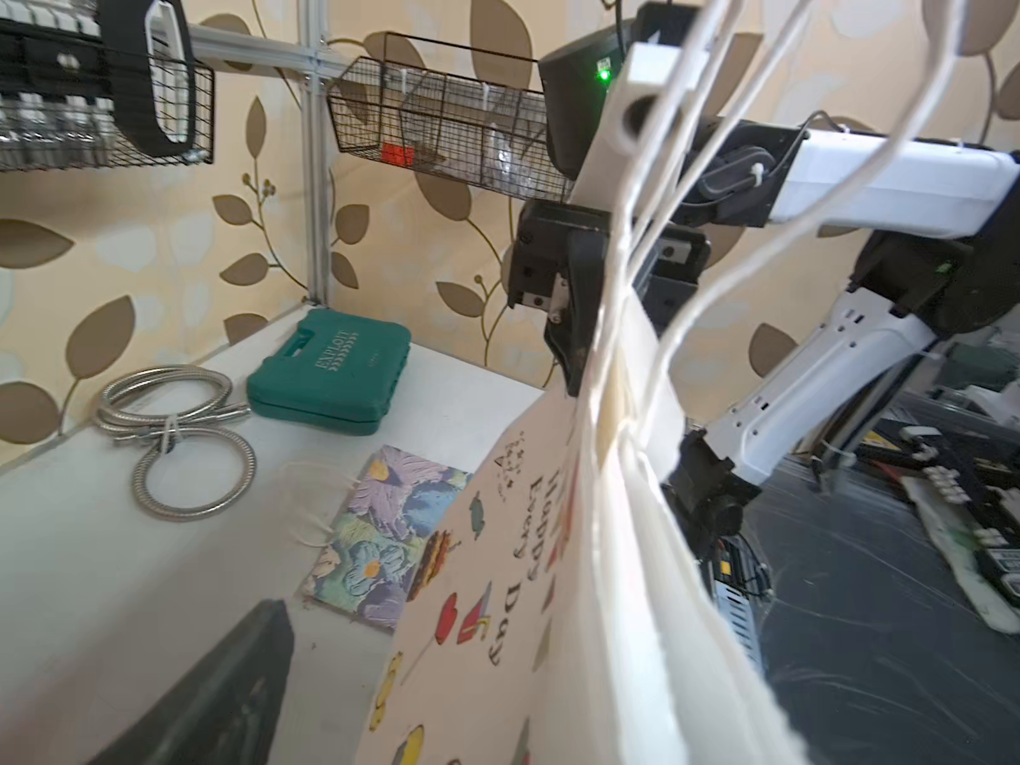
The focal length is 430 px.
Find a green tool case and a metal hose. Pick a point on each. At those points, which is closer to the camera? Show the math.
Green tool case: at (325, 380), depth ≈ 61.2 cm
Metal hose: at (129, 426), depth ≈ 53.1 cm
Depths: 53.1 < 61.2
Closer to the camera: metal hose
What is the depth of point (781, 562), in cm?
55.6
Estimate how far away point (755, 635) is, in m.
0.471
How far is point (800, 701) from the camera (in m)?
0.421
